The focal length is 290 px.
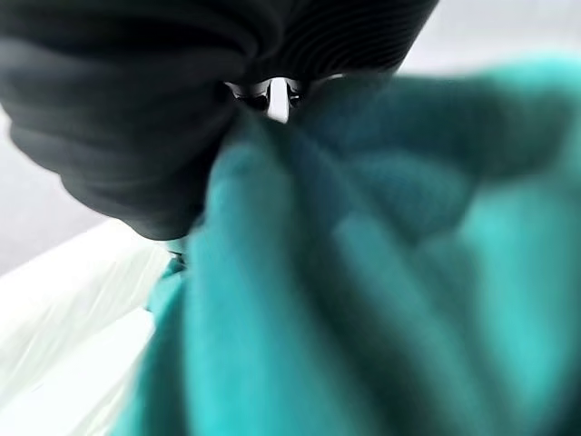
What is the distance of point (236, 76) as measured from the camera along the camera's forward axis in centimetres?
7.2

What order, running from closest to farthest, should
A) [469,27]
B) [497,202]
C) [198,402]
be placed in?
[198,402]
[497,202]
[469,27]

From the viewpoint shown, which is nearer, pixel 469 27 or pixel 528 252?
pixel 528 252

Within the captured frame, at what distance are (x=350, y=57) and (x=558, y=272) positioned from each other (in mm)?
81

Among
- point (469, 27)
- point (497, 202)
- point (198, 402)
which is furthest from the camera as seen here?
point (469, 27)

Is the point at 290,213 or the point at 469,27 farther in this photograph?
the point at 469,27

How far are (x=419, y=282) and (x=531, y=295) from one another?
3.1 cm

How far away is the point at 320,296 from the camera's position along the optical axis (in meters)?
0.072

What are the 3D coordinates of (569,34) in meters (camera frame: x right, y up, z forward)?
(0.304, 0.204, 0.286)

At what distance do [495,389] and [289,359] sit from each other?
2.15 inches

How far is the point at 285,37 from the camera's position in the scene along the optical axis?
7.3 cm

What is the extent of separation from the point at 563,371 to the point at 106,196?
0.123m

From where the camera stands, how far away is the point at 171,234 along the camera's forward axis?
0.090 meters

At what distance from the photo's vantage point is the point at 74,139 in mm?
61

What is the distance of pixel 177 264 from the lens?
0.106 meters

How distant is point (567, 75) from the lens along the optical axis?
120mm

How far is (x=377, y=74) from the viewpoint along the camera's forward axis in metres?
0.096

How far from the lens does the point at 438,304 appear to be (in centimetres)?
7.5

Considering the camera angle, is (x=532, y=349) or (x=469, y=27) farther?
(x=469, y=27)

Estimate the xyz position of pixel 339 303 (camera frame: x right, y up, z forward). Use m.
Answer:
(0.016, -0.018, 0.072)

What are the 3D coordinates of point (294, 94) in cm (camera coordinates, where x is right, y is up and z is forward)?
(0.7, 4.9, 10.4)

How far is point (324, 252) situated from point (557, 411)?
63mm

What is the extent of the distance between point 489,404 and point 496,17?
0.429 m
